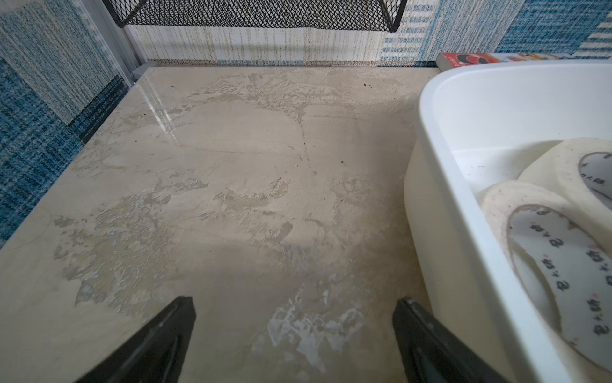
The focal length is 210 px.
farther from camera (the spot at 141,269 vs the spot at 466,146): The spot at 466,146.
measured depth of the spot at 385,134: 25.2 cm.
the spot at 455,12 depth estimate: 33.1 cm.
